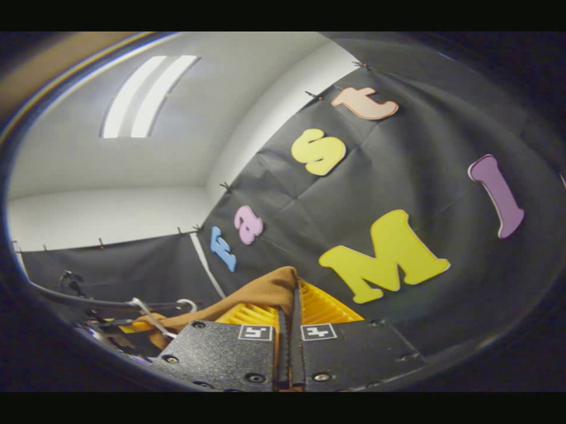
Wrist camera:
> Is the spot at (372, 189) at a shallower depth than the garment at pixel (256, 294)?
no
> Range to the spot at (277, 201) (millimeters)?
710 millimeters
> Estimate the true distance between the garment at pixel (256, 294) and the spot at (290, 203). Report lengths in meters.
0.568 meters
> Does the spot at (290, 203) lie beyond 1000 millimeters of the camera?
no
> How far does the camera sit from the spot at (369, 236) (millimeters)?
478 millimeters
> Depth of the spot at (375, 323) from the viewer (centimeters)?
5.9 centimeters
